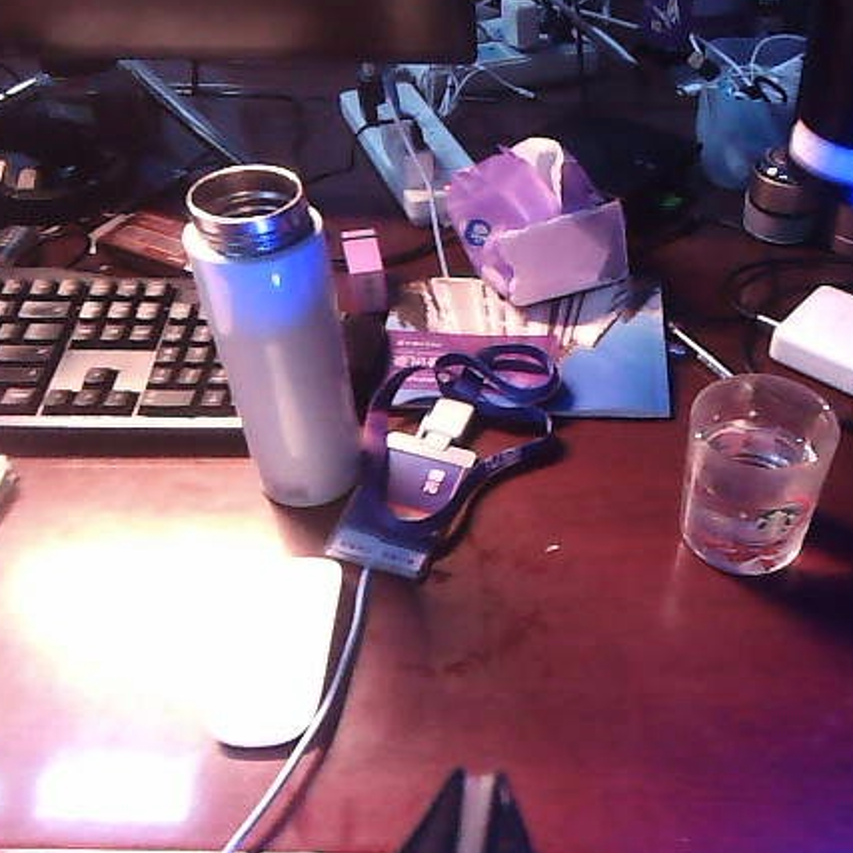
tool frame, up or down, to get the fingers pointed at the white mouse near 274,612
In the end effector's frame, the vertical direction toward the white mouse near 274,612 is down.
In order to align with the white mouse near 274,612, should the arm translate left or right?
For alignment with the white mouse near 274,612, the direction of travel is left.
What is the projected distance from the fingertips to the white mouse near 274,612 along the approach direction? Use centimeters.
The remaining forward travel before the fingers are even with the white mouse near 274,612 is 31.8 centimeters.
